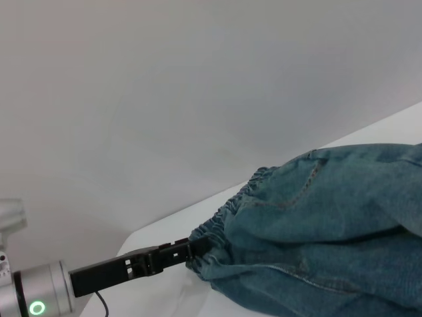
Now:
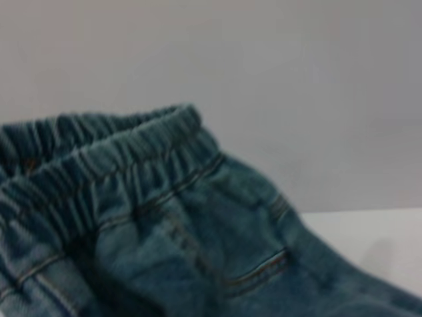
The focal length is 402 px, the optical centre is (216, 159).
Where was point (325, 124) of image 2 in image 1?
[261, 90]
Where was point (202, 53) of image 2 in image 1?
[150, 68]
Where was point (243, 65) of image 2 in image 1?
[183, 67]
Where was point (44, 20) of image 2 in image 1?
[23, 83]
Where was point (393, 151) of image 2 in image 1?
[318, 92]
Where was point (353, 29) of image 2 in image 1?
[246, 14]
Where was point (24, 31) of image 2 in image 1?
[11, 97]
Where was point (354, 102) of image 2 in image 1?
[273, 66]
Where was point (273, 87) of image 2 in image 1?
[211, 75]
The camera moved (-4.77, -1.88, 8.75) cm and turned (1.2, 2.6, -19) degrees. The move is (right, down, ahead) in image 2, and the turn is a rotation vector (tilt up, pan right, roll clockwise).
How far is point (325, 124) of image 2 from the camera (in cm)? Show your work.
Same point in image 1: (261, 90)
Lens distortion: small
Corrected for the turn = (261, 90) rotated by (-1.2, -2.6, 19) degrees = (261, 114)
Shift in x = 261 - 325 = -64 px
Pixels from centre = 261 - 216 = 45 px
Depth = (focal length * move right - pixels from centre * move ahead) / shift = (402 * (-4.77) - 45 * 8.75) / (-64) = (-1917.54 - 393.75) / (-64) = -2311.29 / (-64) = 36.1 cm
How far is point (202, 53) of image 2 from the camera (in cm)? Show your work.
Same point in image 1: (150, 68)
Lens distortion: small
Corrected for the turn = (150, 68) rotated by (-1.2, -2.6, 19) degrees = (164, 57)
Shift in x = 164 - 202 = -38 px
Pixels from centre = 164 - 216 = -52 px
Depth = (focal length * move right - pixels from centre * move ahead) / shift = (402 * (-4.77) - (-52) * 8.75) / (-38) = (-1917.54 - (-455)) / (-38) = -1462.54 / (-38) = 38.5 cm
